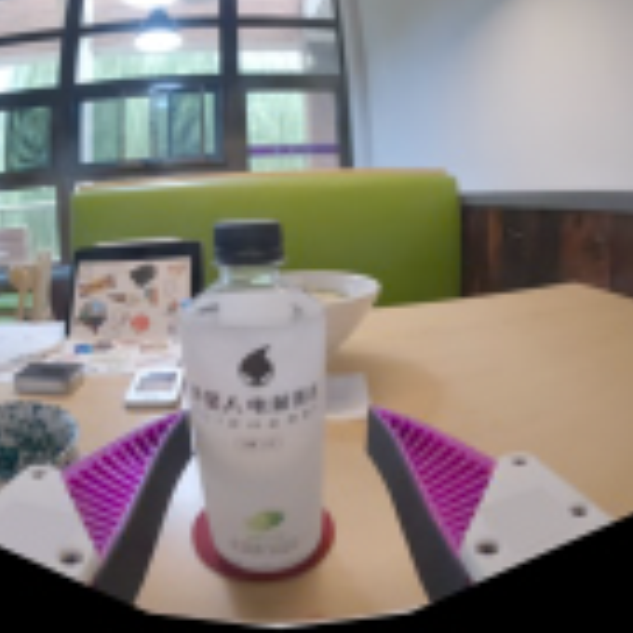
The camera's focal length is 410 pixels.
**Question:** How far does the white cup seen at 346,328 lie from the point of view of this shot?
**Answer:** About 49.1 cm from the camera.

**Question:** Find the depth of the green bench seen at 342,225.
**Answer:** Estimated at 126.8 cm.

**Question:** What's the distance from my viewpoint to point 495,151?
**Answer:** Close to 143.6 cm.

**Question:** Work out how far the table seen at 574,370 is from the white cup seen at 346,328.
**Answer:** Estimated: 29.8 cm.

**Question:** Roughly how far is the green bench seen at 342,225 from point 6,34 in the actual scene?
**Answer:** Roughly 325.5 cm.

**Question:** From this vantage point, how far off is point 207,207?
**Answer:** Around 118.9 cm.

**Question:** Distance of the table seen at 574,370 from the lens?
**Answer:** 42.6 cm from the camera.

